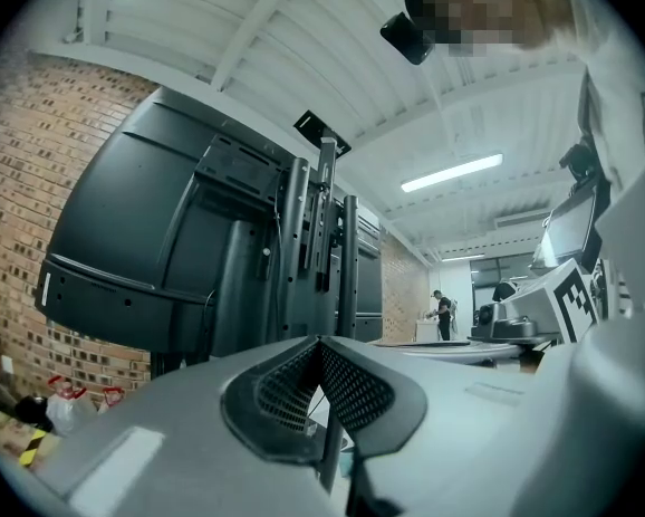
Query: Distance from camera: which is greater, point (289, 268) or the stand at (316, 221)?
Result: stand at (316, 221)
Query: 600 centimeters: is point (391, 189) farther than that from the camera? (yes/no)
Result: No
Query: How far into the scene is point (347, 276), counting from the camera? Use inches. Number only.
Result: 17.8
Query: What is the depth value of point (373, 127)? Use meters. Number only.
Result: 1.538
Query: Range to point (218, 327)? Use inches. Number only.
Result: 11.2
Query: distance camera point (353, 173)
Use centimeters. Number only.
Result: 226.3
